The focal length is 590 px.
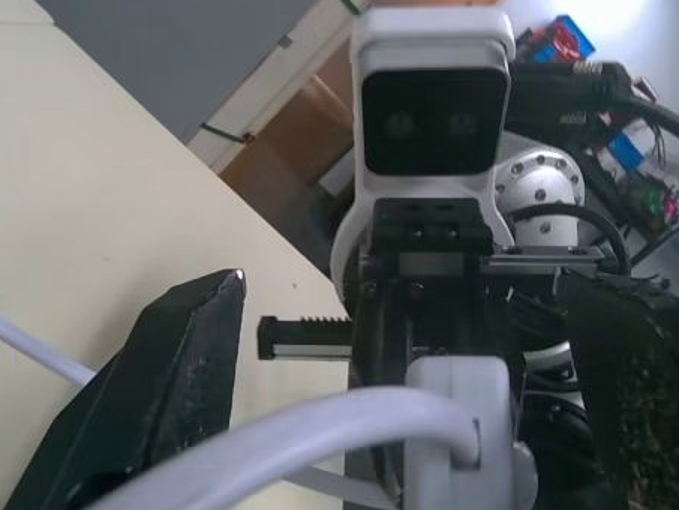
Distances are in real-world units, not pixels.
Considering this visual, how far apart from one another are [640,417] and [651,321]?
1.2 cm

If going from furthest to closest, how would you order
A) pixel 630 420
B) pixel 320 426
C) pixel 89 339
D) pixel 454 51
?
1. pixel 89 339
2. pixel 454 51
3. pixel 630 420
4. pixel 320 426

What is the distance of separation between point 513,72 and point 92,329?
0.236 metres

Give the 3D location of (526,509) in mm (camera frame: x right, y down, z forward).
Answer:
(23, 32, 74)

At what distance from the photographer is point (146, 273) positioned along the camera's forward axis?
36.9 cm

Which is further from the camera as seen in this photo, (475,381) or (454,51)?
(454,51)

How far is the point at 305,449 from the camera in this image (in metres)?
0.055

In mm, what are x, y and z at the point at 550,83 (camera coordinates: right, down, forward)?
(61, -50, 168)

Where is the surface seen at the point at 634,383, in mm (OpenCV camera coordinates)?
(39, 17, 77)

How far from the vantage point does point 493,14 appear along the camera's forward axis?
15.7 centimetres

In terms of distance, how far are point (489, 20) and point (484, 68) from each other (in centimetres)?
1.7

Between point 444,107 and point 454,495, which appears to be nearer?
point 454,495

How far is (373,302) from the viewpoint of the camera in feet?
0.548

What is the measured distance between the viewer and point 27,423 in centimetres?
23.6

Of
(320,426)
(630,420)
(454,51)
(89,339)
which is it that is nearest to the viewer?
(320,426)

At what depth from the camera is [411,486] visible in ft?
0.234

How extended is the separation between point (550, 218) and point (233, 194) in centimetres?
37.0

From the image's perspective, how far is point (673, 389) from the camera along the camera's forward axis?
6.9 cm

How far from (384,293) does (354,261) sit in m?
0.030

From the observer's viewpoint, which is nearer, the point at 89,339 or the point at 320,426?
the point at 320,426

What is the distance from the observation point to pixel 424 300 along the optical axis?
169 mm

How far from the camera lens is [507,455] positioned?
0.235ft

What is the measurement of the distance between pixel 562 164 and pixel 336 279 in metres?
0.117
